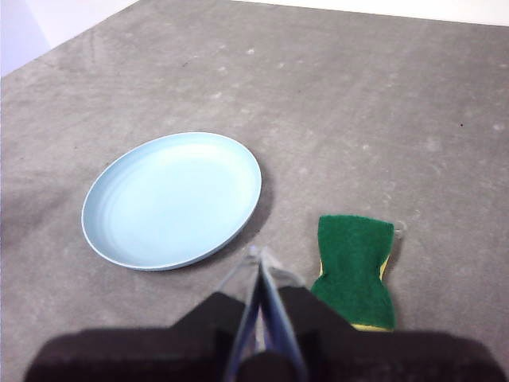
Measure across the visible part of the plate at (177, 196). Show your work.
Real size ~ 19.8 cm
Opposite edges: (88, 243), (256, 159)
Size in the image = sqrt((256 - 88)**2 + (243 - 159)**2) = 188 px
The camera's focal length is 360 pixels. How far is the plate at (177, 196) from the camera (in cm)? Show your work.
Depth = focal length * real size / size in the image = 360 * 19.8 / 188 = 37.9 cm
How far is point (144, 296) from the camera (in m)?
0.34
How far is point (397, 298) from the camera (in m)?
0.31
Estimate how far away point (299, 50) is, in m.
0.63
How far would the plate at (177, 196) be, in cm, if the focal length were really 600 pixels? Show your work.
Depth = focal length * real size / size in the image = 600 * 19.8 / 188 = 63.2 cm
